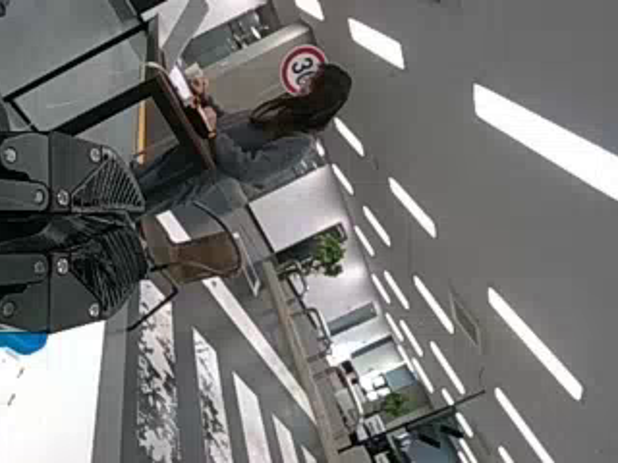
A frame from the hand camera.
Query: Please tell me the depth of pixel 559,381 as seen from the camera.
A. 5 feet
B. 8 feet
C. 3 feet
D. 14 feet
Result: D
Query: which one is more distant pixel 477,105 or pixel 408,176
A. pixel 477,105
B. pixel 408,176
Result: B
Query: Depth comparison between pixel 362,363 and pixel 561,180: which is farther?
A. pixel 362,363
B. pixel 561,180
Result: A
Query: camera to pixel 510,81 distance pls
A. 9 feet
B. 5 feet
Result: A
Query: Looking at this photo, what's the depth of pixel 491,425?
A. 12 feet
B. 24 feet
Result: B
